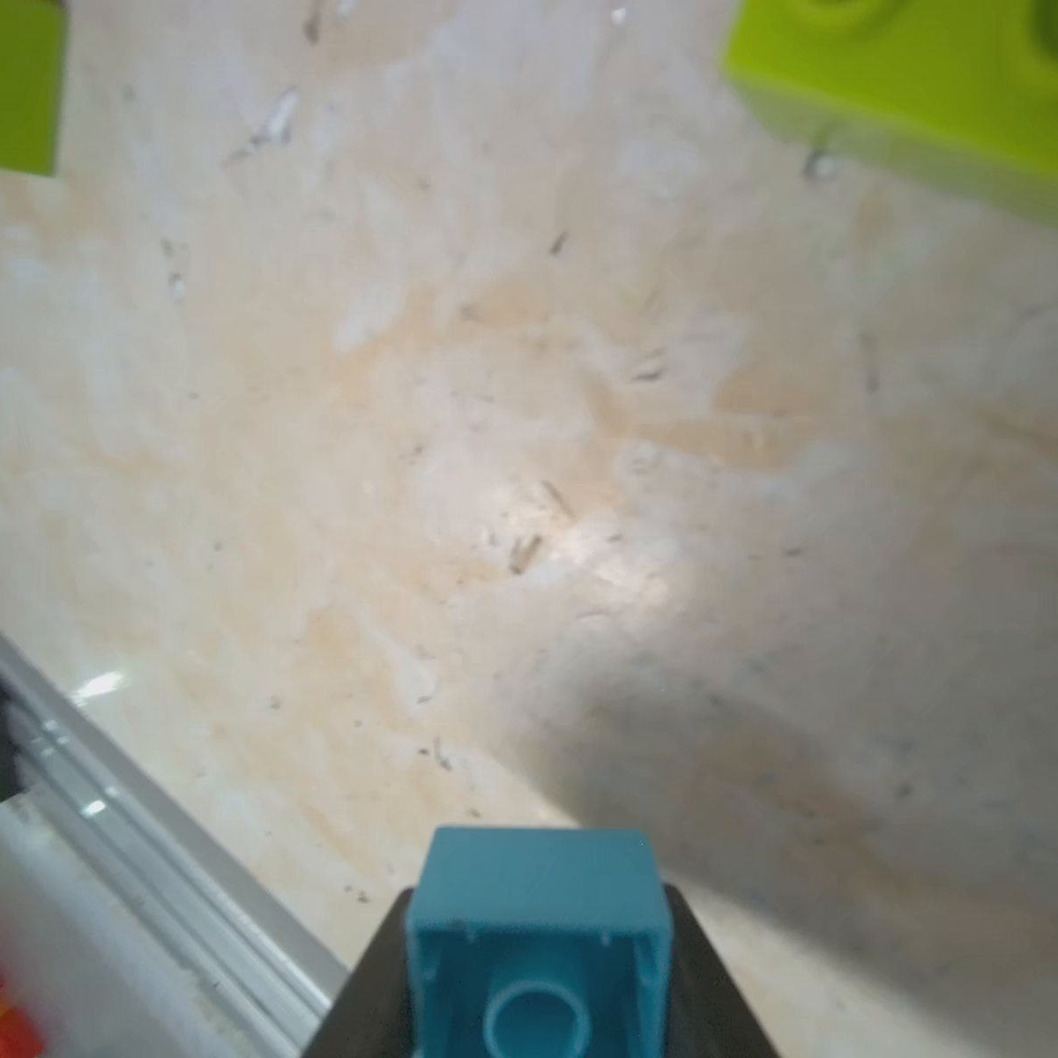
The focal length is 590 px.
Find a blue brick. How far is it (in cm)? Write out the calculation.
Position in the image: (540, 916)
Endpoints: (407, 942), (671, 942)
Size in the image = 671 - 407 = 264 px
True size ≈ 3.1 cm
Depth = focal length × true size / size in the image = 590 × 3.1 / 264 = 6.9 cm
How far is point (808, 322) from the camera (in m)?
0.067
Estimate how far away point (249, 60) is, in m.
0.093
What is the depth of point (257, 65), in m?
0.092
